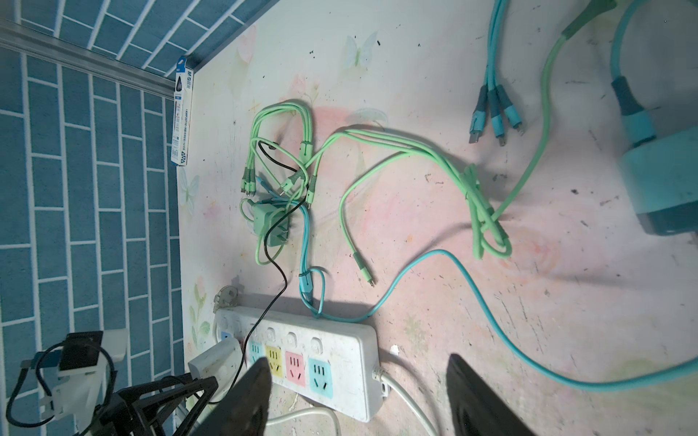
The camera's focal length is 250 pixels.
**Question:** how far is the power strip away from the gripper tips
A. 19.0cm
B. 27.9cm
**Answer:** A.

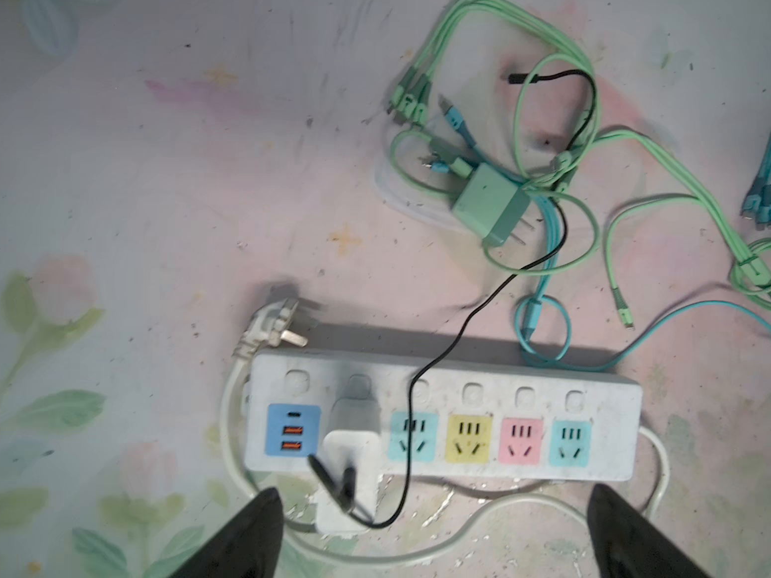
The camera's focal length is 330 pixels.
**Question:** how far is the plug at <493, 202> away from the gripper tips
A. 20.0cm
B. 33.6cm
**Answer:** A.

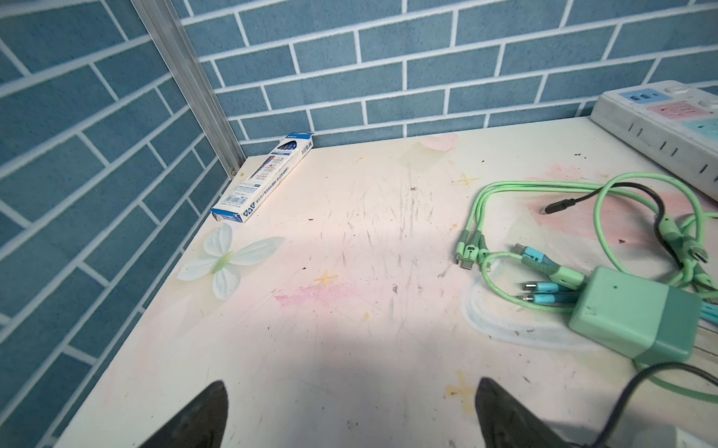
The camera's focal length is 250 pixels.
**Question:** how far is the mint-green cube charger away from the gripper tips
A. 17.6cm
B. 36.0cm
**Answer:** A.

